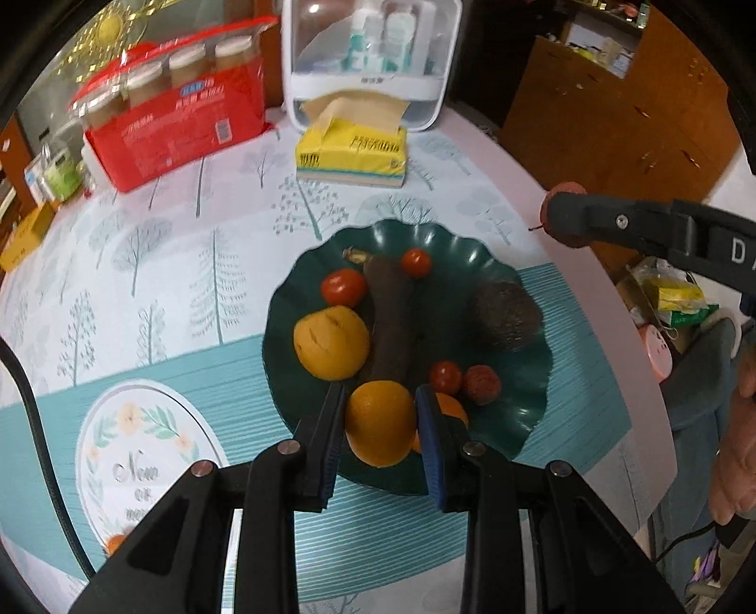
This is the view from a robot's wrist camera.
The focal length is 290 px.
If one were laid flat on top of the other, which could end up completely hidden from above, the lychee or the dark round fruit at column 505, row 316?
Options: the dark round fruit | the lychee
the lychee
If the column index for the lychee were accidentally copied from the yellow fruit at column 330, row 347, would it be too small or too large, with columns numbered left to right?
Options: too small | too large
too small
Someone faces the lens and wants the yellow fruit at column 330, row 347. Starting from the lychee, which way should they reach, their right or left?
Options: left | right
right
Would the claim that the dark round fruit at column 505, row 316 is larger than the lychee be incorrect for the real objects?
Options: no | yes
no
